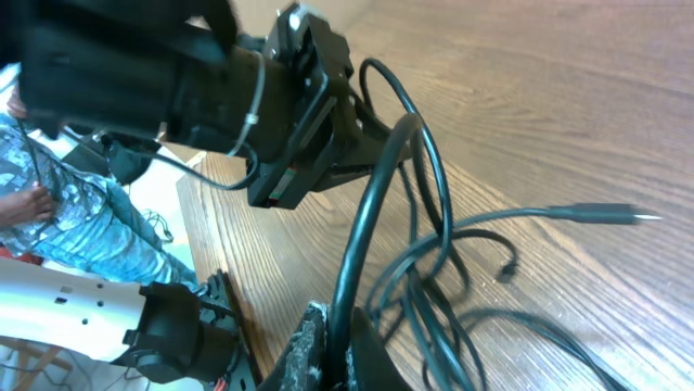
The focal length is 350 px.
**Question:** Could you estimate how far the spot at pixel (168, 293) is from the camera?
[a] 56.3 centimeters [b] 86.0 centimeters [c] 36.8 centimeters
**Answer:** [c]

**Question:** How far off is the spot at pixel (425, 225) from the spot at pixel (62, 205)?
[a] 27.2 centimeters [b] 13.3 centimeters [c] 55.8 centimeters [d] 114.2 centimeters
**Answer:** [d]

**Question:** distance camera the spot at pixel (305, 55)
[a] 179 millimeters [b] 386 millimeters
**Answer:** [a]

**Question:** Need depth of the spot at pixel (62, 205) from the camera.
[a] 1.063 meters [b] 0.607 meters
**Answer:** [a]

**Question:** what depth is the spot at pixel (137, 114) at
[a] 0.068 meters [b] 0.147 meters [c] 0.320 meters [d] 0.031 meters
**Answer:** [b]

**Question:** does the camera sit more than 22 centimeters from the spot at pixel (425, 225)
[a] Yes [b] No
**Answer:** [a]

